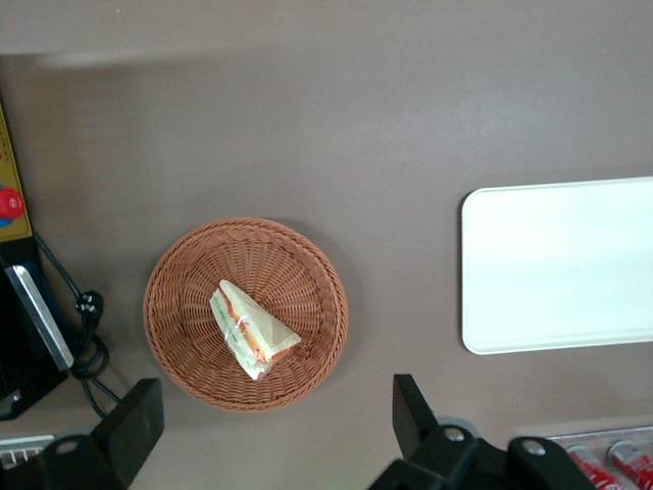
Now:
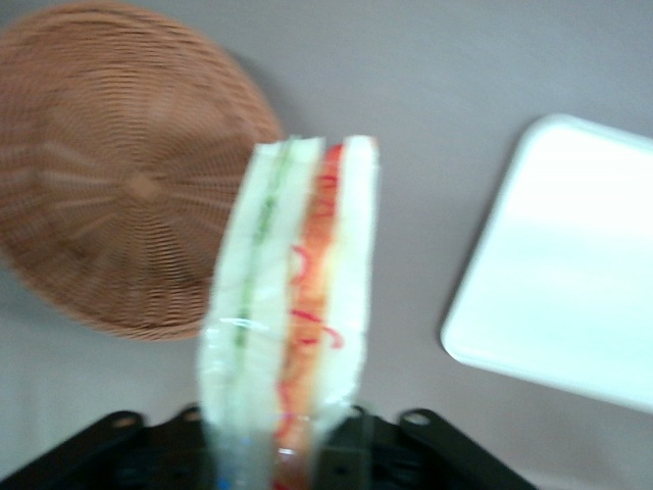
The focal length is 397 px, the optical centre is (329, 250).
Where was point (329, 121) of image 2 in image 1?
[347, 237]
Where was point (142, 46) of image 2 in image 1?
[235, 235]
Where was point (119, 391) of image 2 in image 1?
[262, 461]
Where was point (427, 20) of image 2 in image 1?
[382, 167]
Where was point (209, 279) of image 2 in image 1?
[305, 356]
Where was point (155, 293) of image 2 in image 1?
[273, 377]
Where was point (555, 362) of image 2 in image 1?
[546, 333]
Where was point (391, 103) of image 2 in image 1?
[378, 215]
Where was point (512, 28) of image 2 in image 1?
[429, 155]
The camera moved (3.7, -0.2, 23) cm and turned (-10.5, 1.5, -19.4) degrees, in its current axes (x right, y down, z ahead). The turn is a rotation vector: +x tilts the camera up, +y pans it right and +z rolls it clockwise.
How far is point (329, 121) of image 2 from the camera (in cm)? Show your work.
Same point in image 1: (347, 237)
Lens distortion: small
Without the rotation = (347, 237) rotated by (10.5, -1.5, 19.4) degrees = (353, 170)
Parallax in y = 170 - 121 = 49 px
Pixels from centre = 170 - 250 = -80 px
Depth = (focal length · move down - pixels from centre · move ahead) / parallax = (397 · (-0.2) - (-80) · 23) / 49 = (-79.4 - (-1840)) / 49 = 1760.6 / 49 = 35.9 cm
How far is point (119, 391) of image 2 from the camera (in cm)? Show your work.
Same point in image 1: (262, 461)
Lens distortion: small
Without the rotation = (262, 461) rotated by (10.5, -1.5, 19.4) degrees = (206, 345)
Parallax in x = 206 - 119 = 87 px
Pixels from centre = 206 - 329 = -123 px
Depth = (focal length · move right - pixels from centre · move ahead) / parallax = (397 · 3.7 - (-123) · 23) / 87 = (1468.9 - (-2829)) / 87 = 4297.9 / 87 = 49.4 cm
